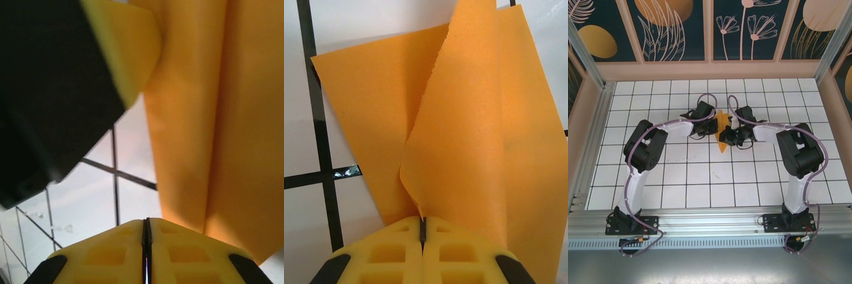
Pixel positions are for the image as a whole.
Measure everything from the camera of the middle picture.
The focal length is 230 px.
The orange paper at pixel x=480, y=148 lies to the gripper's right.
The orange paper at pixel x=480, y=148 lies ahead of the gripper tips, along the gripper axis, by 0.6 cm.
